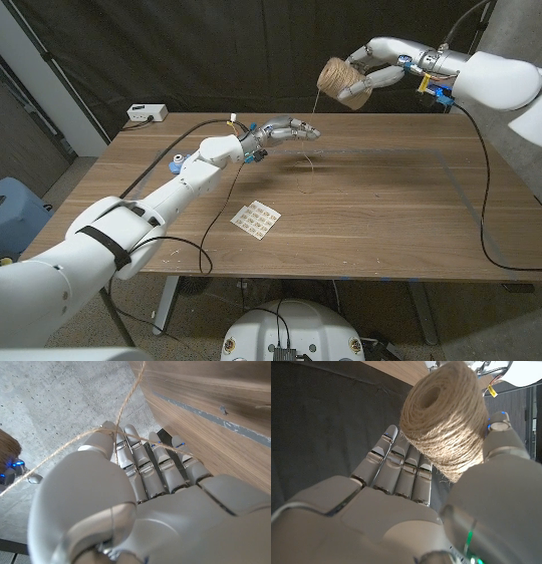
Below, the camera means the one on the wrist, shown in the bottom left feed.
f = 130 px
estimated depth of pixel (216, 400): 24 cm
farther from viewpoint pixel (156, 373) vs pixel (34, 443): Pixel (34, 443)
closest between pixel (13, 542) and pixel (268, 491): Pixel (268, 491)
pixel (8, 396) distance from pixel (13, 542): 110 cm
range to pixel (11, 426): 72 cm
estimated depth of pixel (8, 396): 66 cm
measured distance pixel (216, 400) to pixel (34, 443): 93 cm
